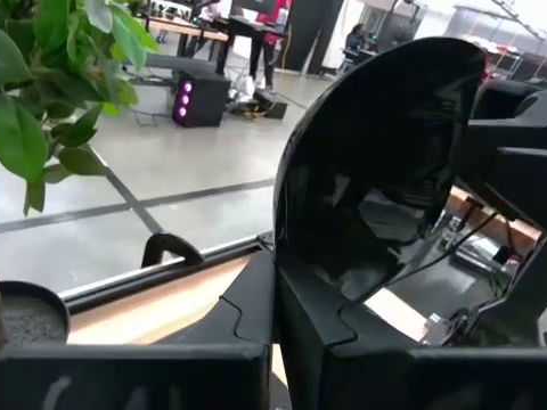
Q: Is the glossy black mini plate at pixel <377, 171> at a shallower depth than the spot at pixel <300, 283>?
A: no
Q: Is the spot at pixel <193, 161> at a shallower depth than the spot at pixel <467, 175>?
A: no
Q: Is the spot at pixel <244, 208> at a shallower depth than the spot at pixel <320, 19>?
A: yes
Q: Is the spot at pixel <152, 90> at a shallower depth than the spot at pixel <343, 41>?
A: yes
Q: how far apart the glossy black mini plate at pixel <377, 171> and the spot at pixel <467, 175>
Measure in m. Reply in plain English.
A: Taking depth into account, the glossy black mini plate at pixel <377, 171> and the spot at pixel <467, 175> are 0.05m apart.
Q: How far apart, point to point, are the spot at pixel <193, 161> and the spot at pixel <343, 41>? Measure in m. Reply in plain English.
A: The distance of the spot at pixel <193, 161> from the spot at pixel <343, 41> is about 3.29m.
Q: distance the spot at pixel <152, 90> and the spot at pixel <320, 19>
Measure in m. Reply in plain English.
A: The spot at pixel <320, 19> lies at a distance from the spot at pixel <152, 90> of about 2.56m.
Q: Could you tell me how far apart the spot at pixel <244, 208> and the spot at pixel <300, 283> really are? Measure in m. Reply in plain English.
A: In the real scene, the spot at pixel <244, 208> and the spot at pixel <300, 283> are separated by 2.51m, point to point.
